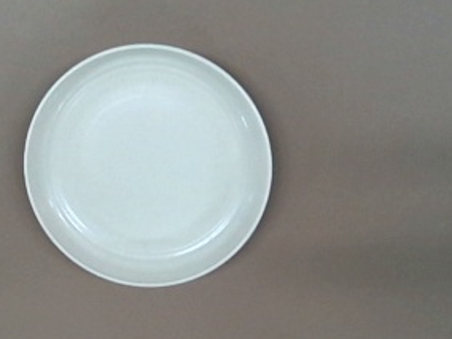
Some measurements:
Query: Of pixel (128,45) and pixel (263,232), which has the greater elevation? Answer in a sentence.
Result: Pixel (128,45) is higher.
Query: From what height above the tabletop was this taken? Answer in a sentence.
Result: The camera is at 0.502 meters.
